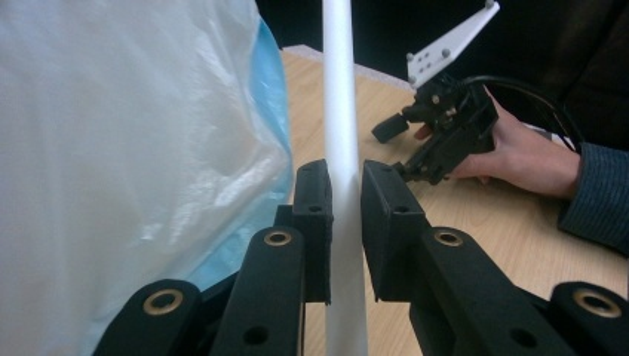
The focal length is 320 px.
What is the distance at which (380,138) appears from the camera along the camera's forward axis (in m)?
0.399

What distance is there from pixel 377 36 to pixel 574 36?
0.647 meters

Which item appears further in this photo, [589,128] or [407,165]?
[589,128]

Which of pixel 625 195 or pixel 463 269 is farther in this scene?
pixel 625 195

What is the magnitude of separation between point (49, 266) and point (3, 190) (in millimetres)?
29

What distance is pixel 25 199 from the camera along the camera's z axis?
3.32 inches

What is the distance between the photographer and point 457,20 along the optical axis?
1.093 meters

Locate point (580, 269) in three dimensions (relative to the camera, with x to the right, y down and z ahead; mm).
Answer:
(237, 80, 284)

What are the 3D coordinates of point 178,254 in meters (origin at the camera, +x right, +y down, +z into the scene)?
(-0.051, 0.029, 0.122)

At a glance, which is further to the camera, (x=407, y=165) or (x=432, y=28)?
(x=432, y=28)

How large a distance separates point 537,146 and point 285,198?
269 mm

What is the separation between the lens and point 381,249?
0.268 ft

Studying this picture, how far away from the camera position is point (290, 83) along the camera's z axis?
1.663ft

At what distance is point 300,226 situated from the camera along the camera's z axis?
0.257ft

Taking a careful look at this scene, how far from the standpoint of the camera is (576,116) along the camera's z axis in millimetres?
1050

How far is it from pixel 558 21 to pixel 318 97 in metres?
0.910

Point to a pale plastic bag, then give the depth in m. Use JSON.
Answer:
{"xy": [134, 149], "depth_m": 0.097}

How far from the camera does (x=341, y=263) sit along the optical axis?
10.2cm
